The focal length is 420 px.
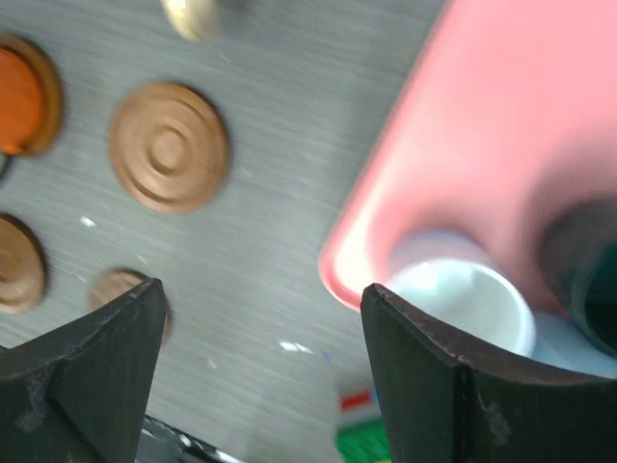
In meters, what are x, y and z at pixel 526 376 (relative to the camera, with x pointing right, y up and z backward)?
(0.032, -0.021, -0.064)

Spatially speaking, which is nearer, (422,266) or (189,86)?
(422,266)

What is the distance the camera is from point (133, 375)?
0.355 ft

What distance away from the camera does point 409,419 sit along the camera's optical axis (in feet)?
0.329

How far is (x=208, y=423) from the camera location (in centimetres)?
42.7

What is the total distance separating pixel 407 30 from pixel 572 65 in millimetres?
110

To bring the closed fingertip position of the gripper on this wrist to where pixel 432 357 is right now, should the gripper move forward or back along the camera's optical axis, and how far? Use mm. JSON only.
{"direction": "back", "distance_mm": 62}

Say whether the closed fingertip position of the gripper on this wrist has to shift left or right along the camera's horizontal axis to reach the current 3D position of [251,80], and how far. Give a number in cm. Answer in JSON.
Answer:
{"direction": "left", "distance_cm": 2.9}

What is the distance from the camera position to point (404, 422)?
0.339ft

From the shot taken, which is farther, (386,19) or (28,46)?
(28,46)

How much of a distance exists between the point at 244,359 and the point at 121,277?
14.3 cm

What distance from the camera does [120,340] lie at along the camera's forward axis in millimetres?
98

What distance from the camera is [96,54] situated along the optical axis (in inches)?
13.47

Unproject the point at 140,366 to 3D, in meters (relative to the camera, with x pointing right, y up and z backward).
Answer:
(-0.048, -0.038, -0.114)

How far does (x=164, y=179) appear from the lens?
0.353 metres

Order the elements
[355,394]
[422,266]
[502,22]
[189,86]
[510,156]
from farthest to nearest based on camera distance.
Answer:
1. [355,394]
2. [189,86]
3. [510,156]
4. [502,22]
5. [422,266]

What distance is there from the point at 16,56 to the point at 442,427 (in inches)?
16.63

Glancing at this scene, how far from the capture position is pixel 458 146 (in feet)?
1.035

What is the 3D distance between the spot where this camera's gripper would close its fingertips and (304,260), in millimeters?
214

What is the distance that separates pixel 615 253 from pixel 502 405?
31.8cm

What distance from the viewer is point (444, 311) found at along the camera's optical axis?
0.345 meters

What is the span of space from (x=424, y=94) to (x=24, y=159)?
0.367 metres

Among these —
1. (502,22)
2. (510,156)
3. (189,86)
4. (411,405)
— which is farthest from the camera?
(189,86)

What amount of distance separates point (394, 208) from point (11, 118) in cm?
31.7

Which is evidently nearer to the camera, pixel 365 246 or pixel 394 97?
pixel 394 97

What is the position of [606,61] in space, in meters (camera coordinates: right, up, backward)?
(0.193, 0.110, -0.288)

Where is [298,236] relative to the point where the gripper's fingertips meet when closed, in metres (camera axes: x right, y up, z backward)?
(0.007, 0.015, -0.208)
